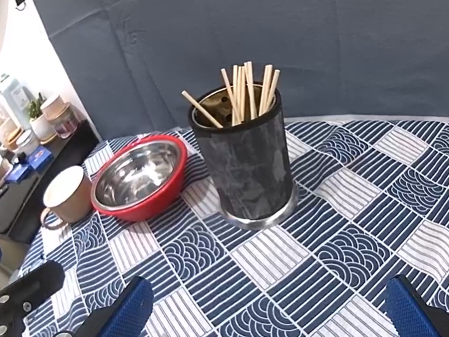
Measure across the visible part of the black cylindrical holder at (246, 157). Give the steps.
Actual span ≈ 9.5 cm
Edges: (206, 164), (287, 150)
Span in pixels = √((287 - 206)² + (164 - 150)²) = 82 px
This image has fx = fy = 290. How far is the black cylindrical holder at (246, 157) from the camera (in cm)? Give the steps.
Distance from the camera = focal length × actual span / span in pixels = 290 × 9.5 / 82 = 33.6 cm
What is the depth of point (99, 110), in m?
0.582
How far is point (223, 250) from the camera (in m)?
0.379
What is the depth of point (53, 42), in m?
0.442
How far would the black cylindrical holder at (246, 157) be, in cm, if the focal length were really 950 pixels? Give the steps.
Distance from the camera = focal length × actual span / span in pixels = 950 × 9.5 / 82 = 110.1 cm
